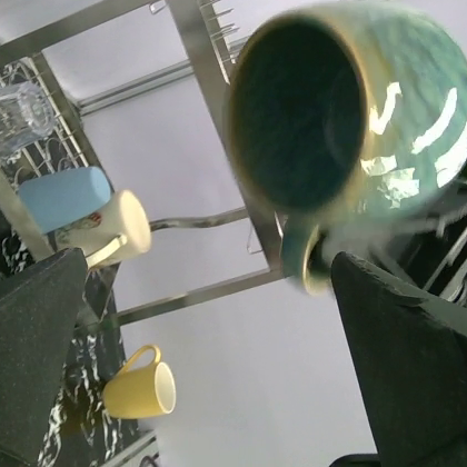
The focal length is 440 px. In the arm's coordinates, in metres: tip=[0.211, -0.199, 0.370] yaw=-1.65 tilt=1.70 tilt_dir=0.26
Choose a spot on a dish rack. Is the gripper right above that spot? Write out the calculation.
Dish rack: pixel (79, 20)
Going straight down, the gripper lands: left of the image
Offset right in the image ≈ -0.091 m (as if seen from straight overhead; perspective puts the point's pixel right of the landing spot)
Offset up in the image ≈ 0.362 m
Image right, in the arm's axes = (cos(yaw), sin(yaw)) = (cos(-1.65), sin(-1.65)) = (-0.079, -0.997)
Image up, in the arm's axes = (-sin(yaw), cos(yaw)) = (0.997, -0.079)
Move = offset right · image right + offset up · image up = -0.091 · (-0.079, -0.997) + 0.362 · (0.997, -0.079) = (0.368, 0.062) m
Target = tip + move = (0.211, -0.199) + (0.368, 0.062) = (0.579, -0.137) m
Length of the move = √(0.368² + 0.062²) = 0.373 m
Lined up (within 0.02 m)? 0.373 ≥ 0.02, so no
